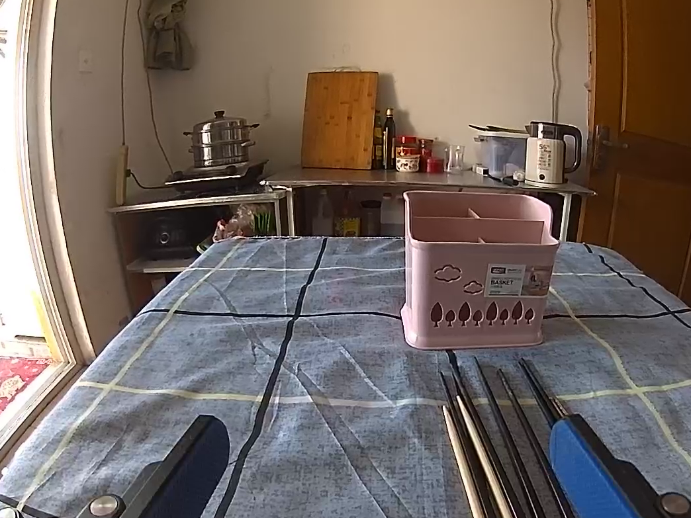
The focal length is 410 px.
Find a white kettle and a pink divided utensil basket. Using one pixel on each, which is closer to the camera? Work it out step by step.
White kettle: pixel (545, 167), depth ≈ 131.9 cm
Pink divided utensil basket: pixel (482, 253), depth ≈ 36.9 cm
Depths: 36.9 < 131.9
Closer to the camera: pink divided utensil basket
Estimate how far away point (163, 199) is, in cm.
133.0
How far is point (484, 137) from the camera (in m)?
1.52
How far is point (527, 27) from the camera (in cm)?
147.3
